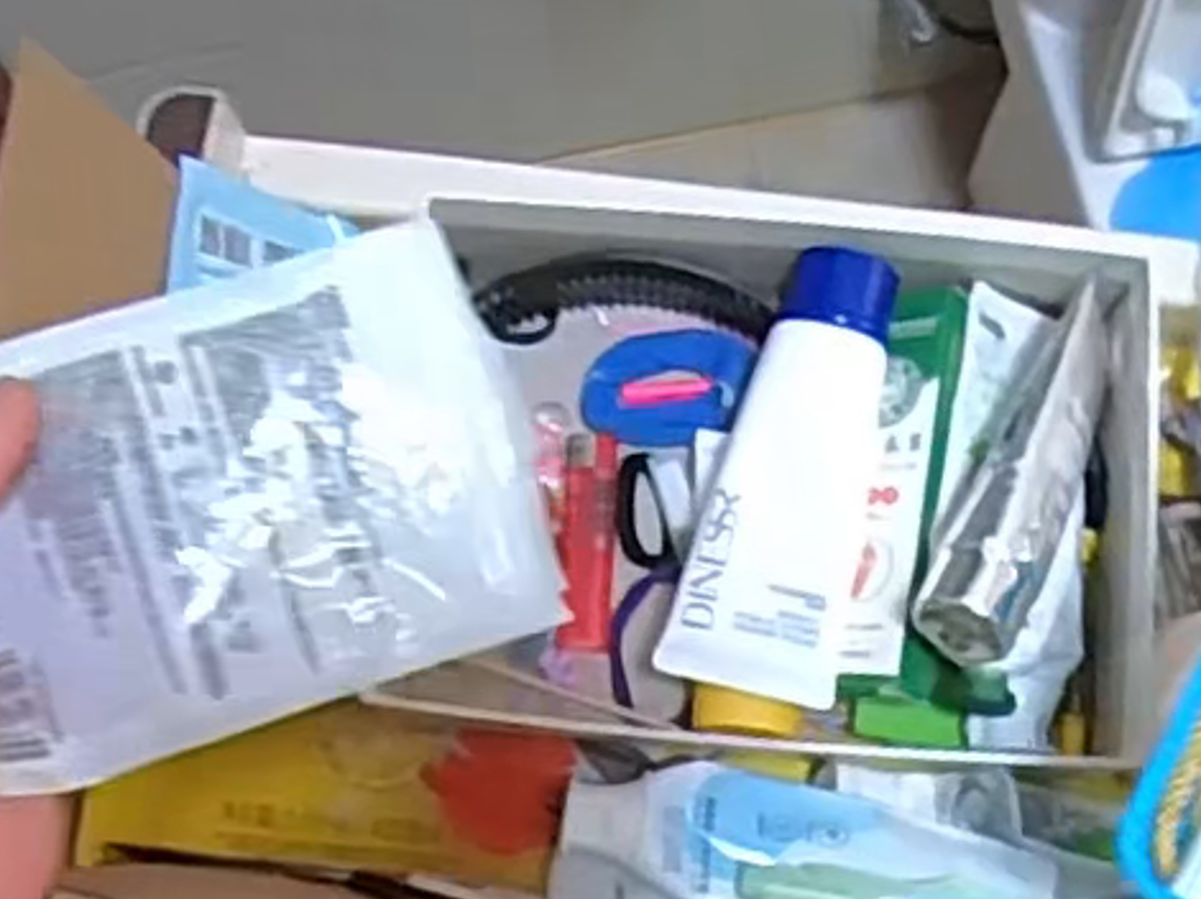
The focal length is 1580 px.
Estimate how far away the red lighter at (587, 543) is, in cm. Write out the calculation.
Edge pixels: (590, 433), (581, 652)
Actual size ≈ 7.9 cm
Apparent size = sqrt((590 - 581)^2 + (652 - 433)^2) = 219 px
Depth = focal length * actual size / apparent size = 1580 * 7.9 / 219 = 57.0 cm
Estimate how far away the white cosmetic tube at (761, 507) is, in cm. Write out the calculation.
Edge pixels: (845, 247), (737, 693)
Actual size ≈ 15.3 cm
Apparent size = sqrt((845 - 737)^2 + (693 - 247)^2) = 459 px
Depth = focal length * actual size / apparent size = 1580 * 15.3 / 459 = 52.7 cm
